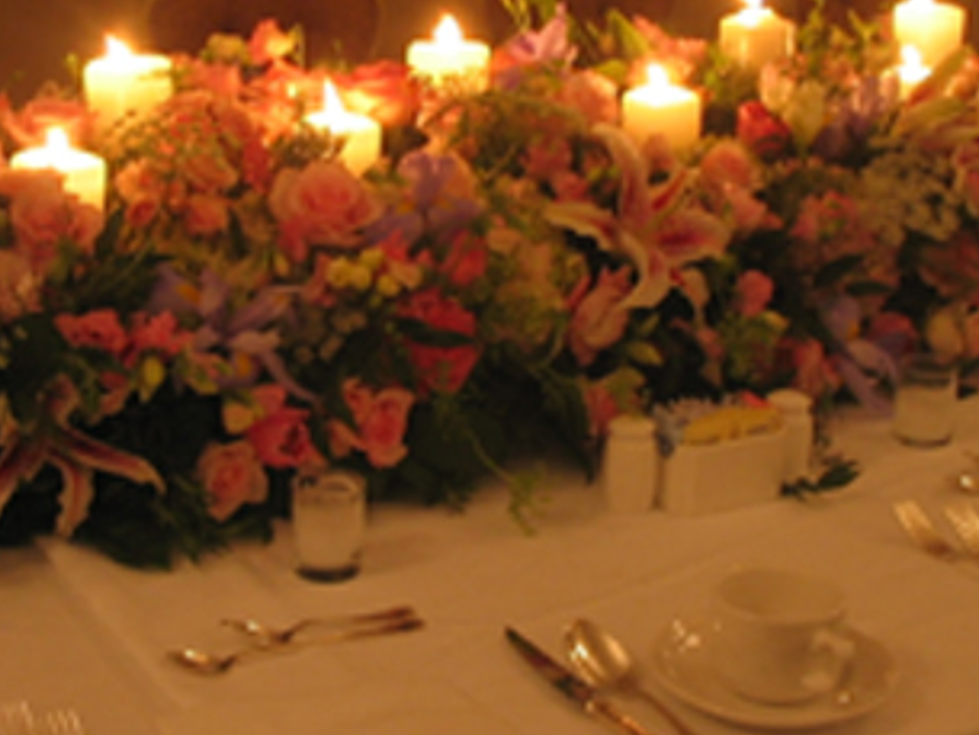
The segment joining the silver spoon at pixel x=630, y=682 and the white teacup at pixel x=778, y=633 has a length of 0.4 ft.
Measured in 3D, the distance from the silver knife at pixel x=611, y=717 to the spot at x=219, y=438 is 1.3 ft.
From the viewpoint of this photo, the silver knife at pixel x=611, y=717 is 5.2 ft away.
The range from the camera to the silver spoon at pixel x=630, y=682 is 5.4 ft.
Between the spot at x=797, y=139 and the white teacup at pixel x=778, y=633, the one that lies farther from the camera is the spot at x=797, y=139.
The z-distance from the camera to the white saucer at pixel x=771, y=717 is 5.2 ft.
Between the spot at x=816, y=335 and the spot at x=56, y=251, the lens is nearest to the spot at x=56, y=251.
